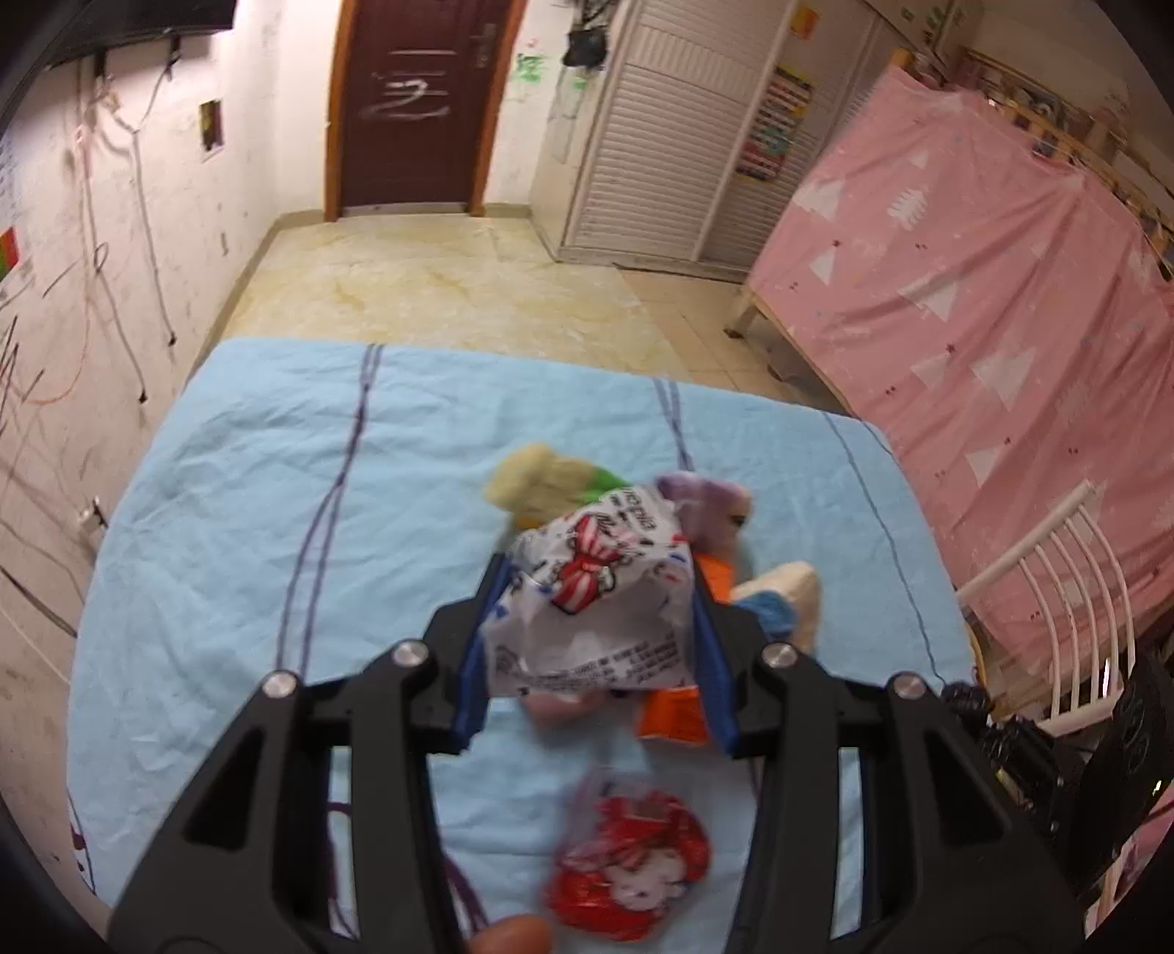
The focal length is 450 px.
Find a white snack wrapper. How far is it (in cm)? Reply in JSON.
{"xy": [596, 604], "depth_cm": 9.0}
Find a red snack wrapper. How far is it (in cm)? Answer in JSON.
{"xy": [633, 849], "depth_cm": 11.0}
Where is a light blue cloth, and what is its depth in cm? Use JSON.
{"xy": [218, 508], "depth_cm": 17.2}
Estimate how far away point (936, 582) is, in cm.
27.4
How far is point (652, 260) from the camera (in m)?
2.15
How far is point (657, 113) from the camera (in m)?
1.50
